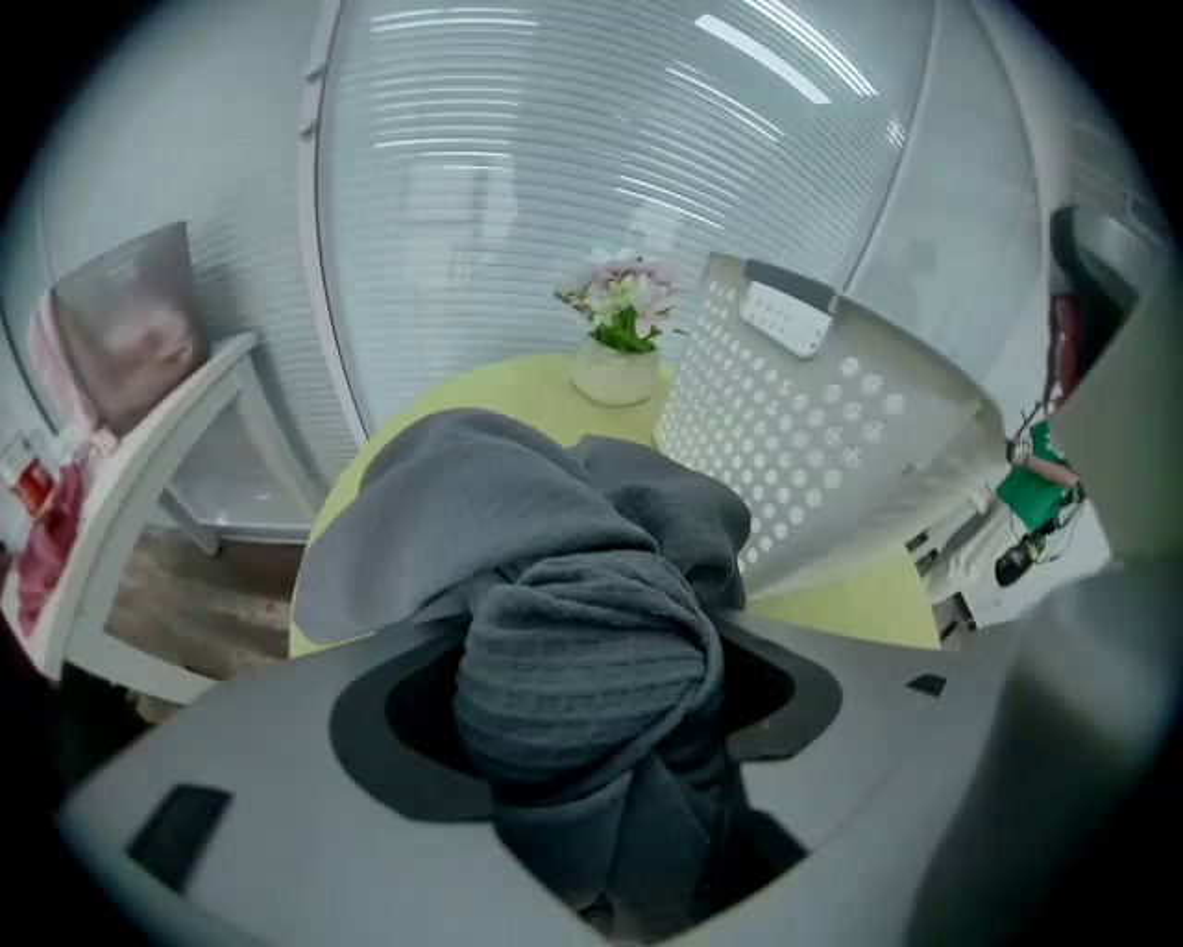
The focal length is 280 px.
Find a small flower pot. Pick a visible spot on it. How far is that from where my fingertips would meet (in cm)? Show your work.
Where the fingertips would meet: at (611, 604), depth ≈ 11.0 cm
Small flower pot: at (610, 376), depth ≈ 34.7 cm
Ahead = object depth − fingertip depth = 34.7 − 11.0 = 23.7 cm
Right of the fingertips ≈ 1.6 cm
Down from the fingertips ≈ -18.3 cm
Total distance = √(ahead² + right² + down²) = √(23.7² + 1.6² + (-18.3)²) = 30.0 cm
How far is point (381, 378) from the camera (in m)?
0.47
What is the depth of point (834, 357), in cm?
11.6
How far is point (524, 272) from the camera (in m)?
0.41
